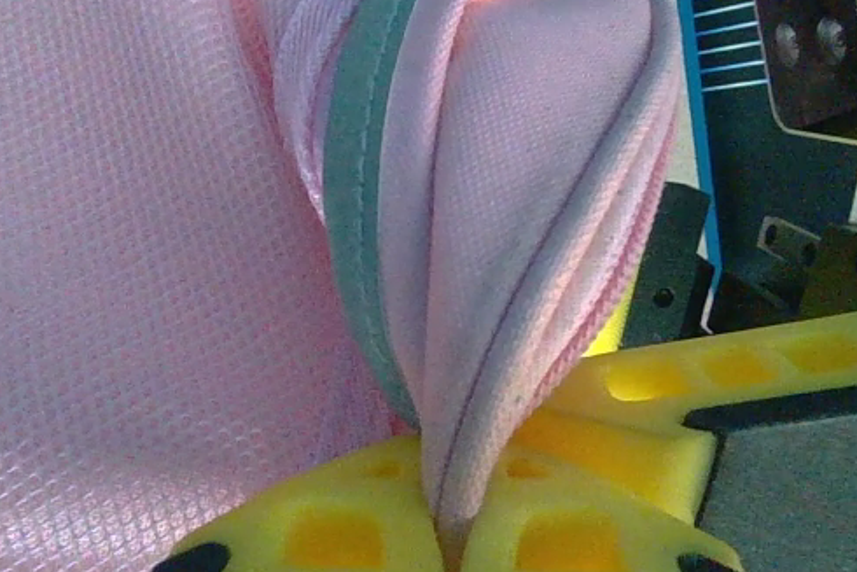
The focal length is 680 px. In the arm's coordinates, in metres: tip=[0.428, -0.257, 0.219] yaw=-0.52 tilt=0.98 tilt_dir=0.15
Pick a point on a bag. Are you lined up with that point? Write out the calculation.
Bag: pixel (439, 84)
Where the gripper would land if it went straight down: (451, 474)
Offset right in the image ~ -0.003 m
Offset up in the image ~ 0.054 m
Image right, in the arm's axes = (cos(yaw), sin(yaw)) = (cos(-0.52), sin(-0.52)) = (0.868, -0.497)
Image up, in the arm's axes = (-sin(yaw), cos(yaw)) = (0.497, 0.868)
Move = offset right * image right + offset up * image up = -0.003 * (0.868, -0.497) + 0.054 * (0.497, 0.868) = (0.024, 0.048) m
New position = tip + move = (0.428, -0.257) + (0.024, 0.048) = (0.452, -0.209) m
Distance to move = sqrt(0.024**2 + 0.048**2) = 0.054 m
Lined up (within 0.02 m)? 0.054 >= 0.02, so no
